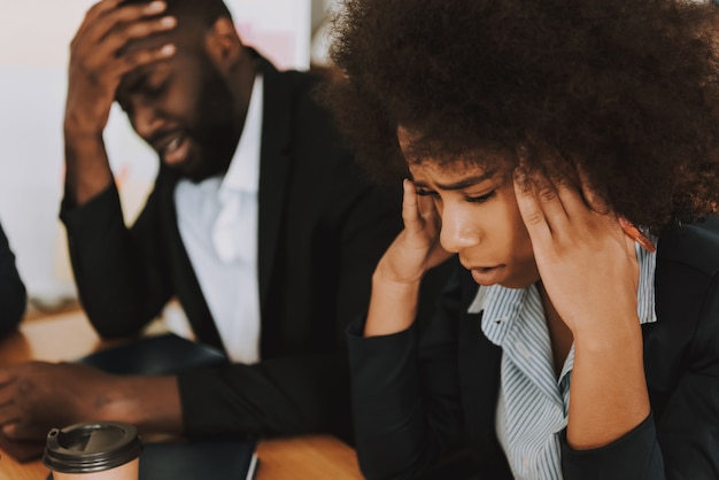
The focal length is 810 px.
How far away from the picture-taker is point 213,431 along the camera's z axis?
1106 mm

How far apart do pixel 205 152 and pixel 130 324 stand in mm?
367

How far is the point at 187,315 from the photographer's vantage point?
1660mm

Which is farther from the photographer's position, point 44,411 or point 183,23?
point 183,23

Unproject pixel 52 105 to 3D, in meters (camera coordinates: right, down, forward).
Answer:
(-0.89, -0.39, 2.37)

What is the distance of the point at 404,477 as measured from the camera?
1.10 metres

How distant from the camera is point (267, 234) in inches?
56.6

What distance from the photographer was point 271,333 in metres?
1.54

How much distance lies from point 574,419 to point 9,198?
1990mm

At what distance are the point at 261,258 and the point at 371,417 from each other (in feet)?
1.47

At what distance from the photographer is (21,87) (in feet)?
7.61

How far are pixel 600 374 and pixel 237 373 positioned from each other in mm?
560

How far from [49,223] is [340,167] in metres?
1.32

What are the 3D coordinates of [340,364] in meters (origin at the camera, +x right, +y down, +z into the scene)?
(-0.03, 0.19, 1.24)

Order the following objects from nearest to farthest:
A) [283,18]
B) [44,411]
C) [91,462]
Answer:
[91,462] < [44,411] < [283,18]

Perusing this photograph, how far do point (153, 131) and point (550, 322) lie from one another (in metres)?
0.81

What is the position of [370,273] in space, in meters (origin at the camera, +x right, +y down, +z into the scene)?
(0.02, 0.06, 1.35)

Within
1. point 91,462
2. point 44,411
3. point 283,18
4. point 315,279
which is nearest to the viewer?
point 91,462

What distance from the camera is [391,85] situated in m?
0.81

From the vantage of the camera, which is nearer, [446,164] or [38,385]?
[446,164]

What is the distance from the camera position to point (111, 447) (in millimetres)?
790

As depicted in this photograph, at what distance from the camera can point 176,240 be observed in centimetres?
163
